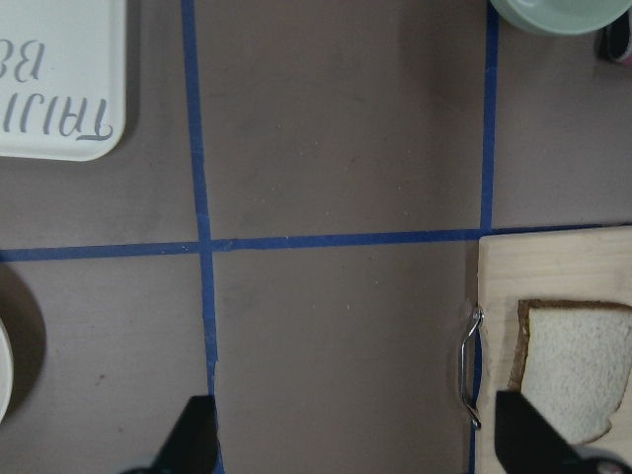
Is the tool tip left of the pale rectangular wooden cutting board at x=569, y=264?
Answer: Yes
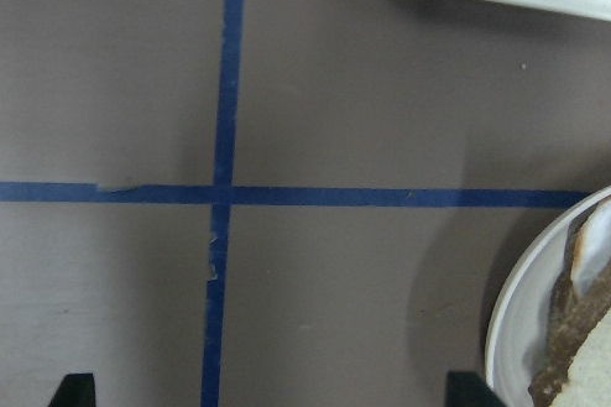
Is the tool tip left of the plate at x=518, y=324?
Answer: Yes
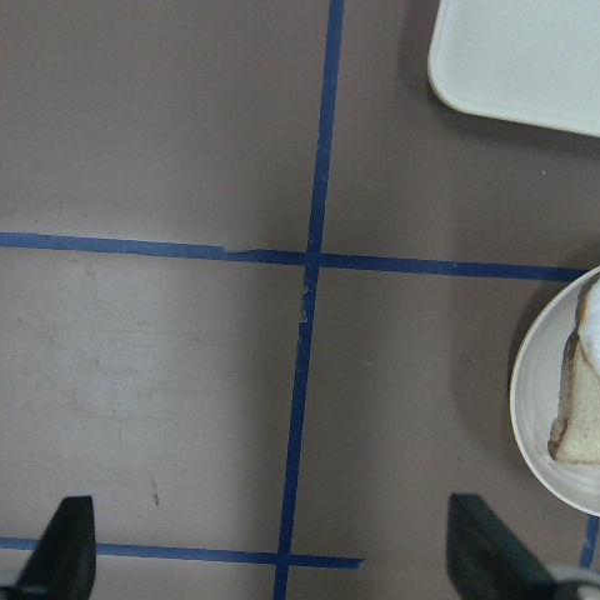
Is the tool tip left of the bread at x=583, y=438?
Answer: Yes
